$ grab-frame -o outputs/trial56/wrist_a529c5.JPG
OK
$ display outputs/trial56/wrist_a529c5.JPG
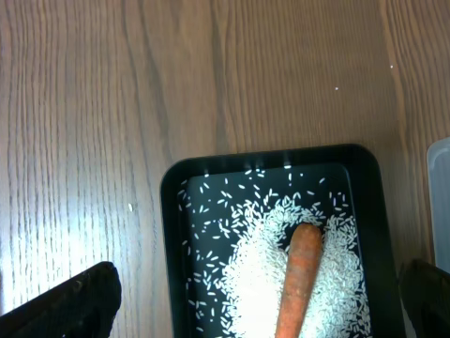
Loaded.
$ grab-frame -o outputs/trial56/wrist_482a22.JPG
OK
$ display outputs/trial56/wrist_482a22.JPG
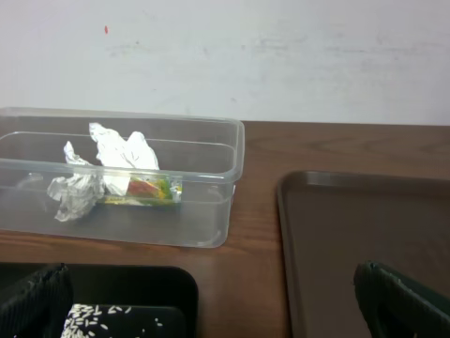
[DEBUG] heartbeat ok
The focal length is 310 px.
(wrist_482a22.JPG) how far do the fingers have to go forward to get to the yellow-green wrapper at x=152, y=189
17.5 cm
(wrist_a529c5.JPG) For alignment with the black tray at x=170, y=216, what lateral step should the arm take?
left by 7.1 cm
